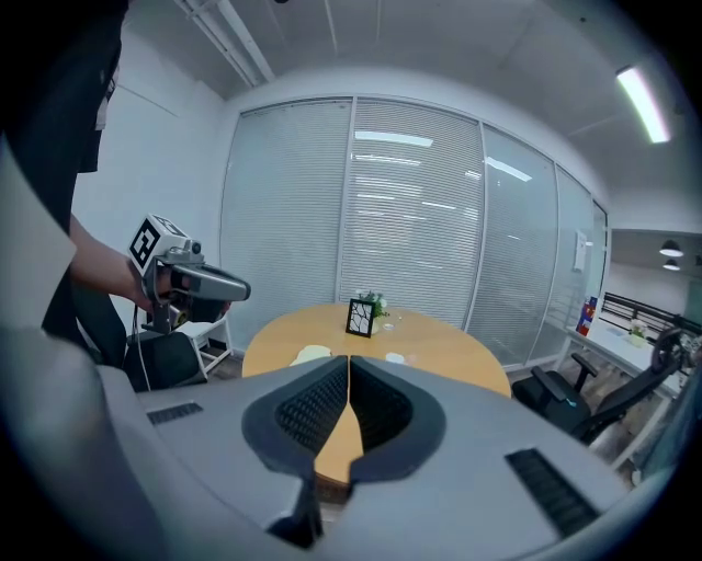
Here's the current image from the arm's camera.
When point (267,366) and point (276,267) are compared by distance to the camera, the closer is point (267,366).
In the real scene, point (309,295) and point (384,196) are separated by 930 mm, point to point.
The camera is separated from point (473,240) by 1126 mm.
